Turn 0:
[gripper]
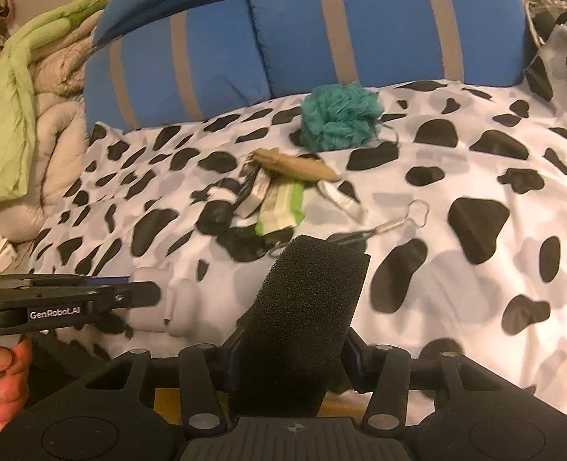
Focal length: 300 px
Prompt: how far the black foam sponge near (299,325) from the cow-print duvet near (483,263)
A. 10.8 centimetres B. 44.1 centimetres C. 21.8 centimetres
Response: C

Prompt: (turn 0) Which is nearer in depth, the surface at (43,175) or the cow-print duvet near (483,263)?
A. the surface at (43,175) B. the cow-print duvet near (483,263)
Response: B

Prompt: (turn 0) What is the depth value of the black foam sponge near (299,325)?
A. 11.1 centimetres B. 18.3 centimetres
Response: A

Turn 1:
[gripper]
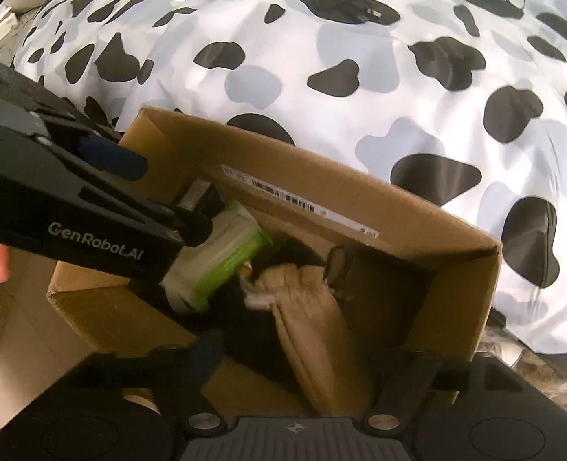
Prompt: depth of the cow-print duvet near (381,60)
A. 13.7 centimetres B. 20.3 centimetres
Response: B

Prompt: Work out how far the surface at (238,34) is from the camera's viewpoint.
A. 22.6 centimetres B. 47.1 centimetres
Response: A

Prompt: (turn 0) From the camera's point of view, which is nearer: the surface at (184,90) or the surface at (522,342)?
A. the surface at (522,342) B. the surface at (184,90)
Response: A

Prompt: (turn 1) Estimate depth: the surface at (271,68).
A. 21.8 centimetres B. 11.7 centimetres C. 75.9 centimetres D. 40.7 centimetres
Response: A

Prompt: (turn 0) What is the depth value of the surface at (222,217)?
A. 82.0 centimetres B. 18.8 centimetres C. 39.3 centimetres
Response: C

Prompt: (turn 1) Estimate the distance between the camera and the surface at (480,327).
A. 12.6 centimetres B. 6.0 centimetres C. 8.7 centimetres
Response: A

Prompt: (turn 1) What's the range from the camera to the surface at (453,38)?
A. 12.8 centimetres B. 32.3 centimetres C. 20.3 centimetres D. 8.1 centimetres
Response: C

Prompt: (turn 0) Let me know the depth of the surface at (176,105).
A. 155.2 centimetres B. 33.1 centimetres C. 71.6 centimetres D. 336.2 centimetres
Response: C

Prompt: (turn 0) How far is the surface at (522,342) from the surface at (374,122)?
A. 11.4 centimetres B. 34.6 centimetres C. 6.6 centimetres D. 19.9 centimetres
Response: B

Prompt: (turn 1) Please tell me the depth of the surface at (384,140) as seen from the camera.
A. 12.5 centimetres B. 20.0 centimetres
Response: B

